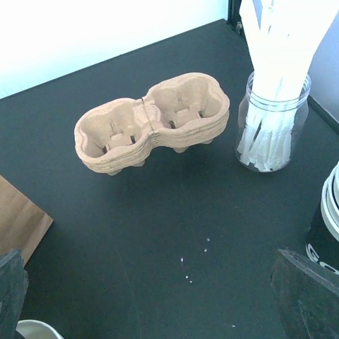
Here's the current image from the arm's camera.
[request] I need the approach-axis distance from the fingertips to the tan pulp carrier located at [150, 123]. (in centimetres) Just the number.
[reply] 29.2
